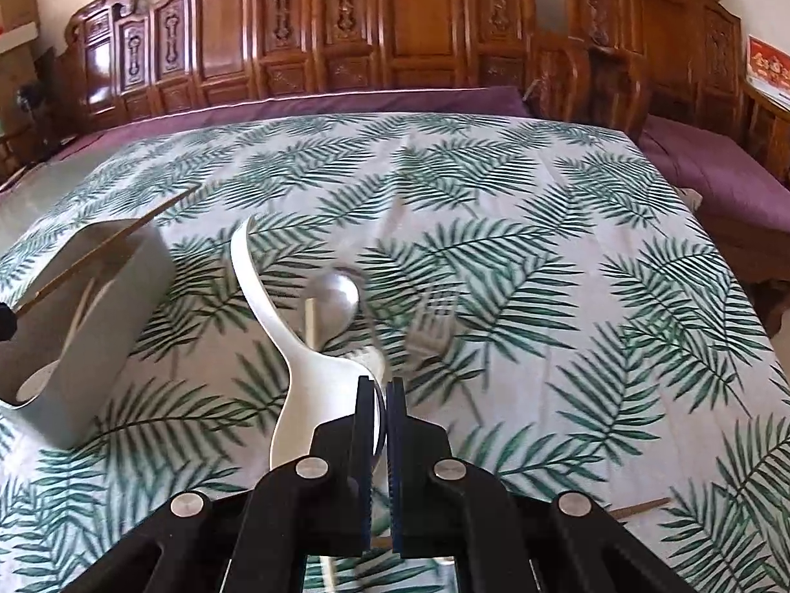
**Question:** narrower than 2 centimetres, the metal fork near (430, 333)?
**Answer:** No

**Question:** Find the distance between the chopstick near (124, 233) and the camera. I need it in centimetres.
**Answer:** Along the camera's viewing axis, the chopstick near (124, 233) is 32.3 centimetres out.

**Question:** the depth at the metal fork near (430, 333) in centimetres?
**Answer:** Relative to the camera, the metal fork near (430, 333) sits at a depth of 26.5 centimetres.

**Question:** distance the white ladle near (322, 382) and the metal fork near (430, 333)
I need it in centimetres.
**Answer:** The estimated distance from the metal fork near (430, 333) to the white ladle near (322, 382) is 12.7 centimetres.

